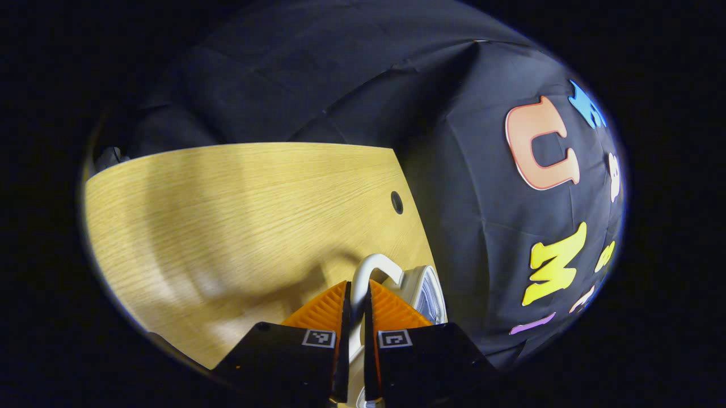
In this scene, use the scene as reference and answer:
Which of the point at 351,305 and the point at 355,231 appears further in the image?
the point at 355,231

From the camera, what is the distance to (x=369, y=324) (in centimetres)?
7.9

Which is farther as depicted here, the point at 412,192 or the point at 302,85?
the point at 412,192

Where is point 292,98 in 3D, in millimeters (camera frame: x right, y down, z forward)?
(-167, -300, 340)

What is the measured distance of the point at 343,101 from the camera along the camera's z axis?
39.1 cm

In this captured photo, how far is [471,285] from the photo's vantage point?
45.9 cm

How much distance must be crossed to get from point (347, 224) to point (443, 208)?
0.319 m

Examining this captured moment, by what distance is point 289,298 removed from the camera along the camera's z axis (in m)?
0.124

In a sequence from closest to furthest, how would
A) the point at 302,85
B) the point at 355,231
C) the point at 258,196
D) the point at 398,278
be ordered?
the point at 258,196 → the point at 398,278 → the point at 355,231 → the point at 302,85

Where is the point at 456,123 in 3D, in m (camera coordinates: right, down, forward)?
(0.227, -0.228, 0.349)

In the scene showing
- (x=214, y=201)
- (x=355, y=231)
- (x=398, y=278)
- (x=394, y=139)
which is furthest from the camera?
(x=394, y=139)

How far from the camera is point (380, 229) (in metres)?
0.279

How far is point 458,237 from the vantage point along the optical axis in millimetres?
441

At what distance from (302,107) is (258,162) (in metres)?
0.344

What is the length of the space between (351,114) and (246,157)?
0.382 metres

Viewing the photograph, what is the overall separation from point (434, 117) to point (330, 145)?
300 millimetres

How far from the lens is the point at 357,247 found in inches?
8.57

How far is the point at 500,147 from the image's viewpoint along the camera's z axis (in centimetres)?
32.4

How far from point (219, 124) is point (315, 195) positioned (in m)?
0.494

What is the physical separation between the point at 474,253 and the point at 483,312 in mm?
338

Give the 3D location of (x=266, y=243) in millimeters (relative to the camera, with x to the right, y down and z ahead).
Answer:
(-75, 33, 126)

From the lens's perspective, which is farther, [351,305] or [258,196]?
[258,196]

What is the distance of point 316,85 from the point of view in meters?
0.320
